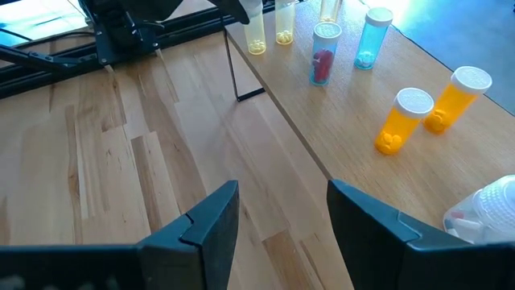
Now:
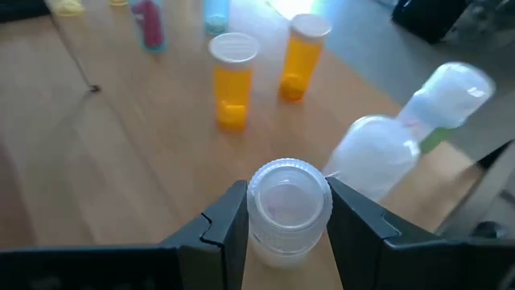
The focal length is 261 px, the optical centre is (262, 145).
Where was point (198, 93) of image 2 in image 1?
[357, 120]
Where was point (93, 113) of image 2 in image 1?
[239, 118]
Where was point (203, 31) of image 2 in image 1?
[352, 65]
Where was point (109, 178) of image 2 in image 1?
[255, 172]
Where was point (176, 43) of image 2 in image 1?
[334, 77]
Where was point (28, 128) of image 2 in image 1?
[197, 128]
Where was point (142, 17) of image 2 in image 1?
[318, 60]
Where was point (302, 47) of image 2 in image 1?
[462, 95]
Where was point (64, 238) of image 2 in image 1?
hidden
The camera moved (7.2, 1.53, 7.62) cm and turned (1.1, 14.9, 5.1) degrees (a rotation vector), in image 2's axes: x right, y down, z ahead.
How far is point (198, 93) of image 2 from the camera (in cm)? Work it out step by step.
Same point in image 1: (357, 120)
Lens distortion: small
Without the rotation = (357, 120) rotated by (-1.1, -14.9, -5.1) degrees = (283, 121)
Disparity in x = 283 - 198 = 85 px
Pixels from centre = 283 - 262 = 21 px
Depth = (focal length * move right - pixels from centre * move ahead) / disparity = (261 * 7.2 - 21 * 7.62) / 85 = (1879.2 - 160.02) / 85 = 1719.18 / 85 = 20.2 cm
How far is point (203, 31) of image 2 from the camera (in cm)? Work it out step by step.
Same point in image 1: (352, 65)
Lens distortion: small
Without the rotation = (352, 65) rotated by (-1.1, -14.9, -5.1) degrees = (274, 70)
Disparity in x = 274 - 203 = 71 px
Pixels from centre = 274 - 262 = 12 px
Depth = (focal length * move right - pixels from centre * move ahead) / disparity = (261 * 7.2 - 12 * 7.62) / 71 = (1879.2 - 91.44) / 71 = 1787.76 / 71 = 25.2 cm
